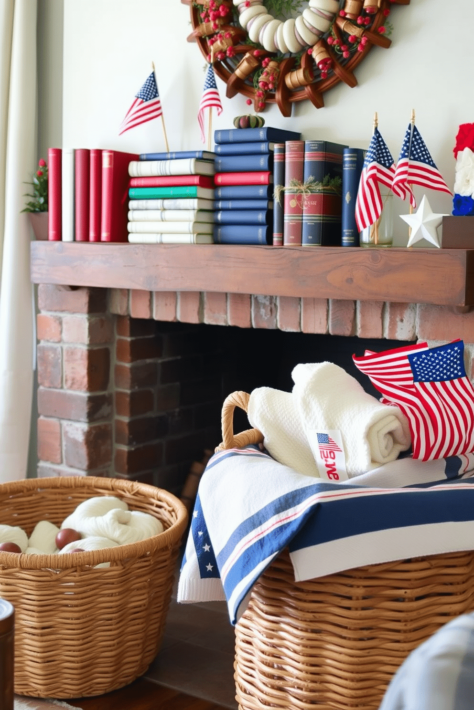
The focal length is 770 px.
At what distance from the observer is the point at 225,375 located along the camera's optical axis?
2607mm

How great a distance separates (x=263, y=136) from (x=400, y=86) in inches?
13.1

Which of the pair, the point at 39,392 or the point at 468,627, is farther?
the point at 39,392

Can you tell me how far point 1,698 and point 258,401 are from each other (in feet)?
2.34

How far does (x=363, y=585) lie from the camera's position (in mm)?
978

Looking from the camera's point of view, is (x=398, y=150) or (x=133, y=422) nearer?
(x=398, y=150)

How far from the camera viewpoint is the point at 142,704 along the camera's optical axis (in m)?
1.54

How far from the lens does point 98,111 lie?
90.4 inches

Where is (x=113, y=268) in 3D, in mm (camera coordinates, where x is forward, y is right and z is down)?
(2059, -330, -233)

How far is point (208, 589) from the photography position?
4.08 feet

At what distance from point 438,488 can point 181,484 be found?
1.55m

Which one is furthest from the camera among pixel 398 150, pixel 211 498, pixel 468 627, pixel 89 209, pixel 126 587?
pixel 89 209

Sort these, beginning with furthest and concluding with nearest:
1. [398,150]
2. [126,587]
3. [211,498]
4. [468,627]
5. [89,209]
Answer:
[89,209]
[398,150]
[126,587]
[211,498]
[468,627]

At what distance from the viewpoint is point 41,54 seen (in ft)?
8.33

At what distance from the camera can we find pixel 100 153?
207cm

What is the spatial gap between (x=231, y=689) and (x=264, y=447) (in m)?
0.64

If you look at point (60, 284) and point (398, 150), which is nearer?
point (398, 150)

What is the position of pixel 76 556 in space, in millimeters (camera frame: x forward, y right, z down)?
(1434, -299, 376)

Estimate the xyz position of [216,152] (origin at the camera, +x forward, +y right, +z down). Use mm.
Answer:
(1909, -52, -505)

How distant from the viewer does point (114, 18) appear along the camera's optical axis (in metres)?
2.23

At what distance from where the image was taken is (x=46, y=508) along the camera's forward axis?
1.89 m

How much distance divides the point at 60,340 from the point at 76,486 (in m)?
0.52

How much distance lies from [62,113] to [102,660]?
5.62 ft
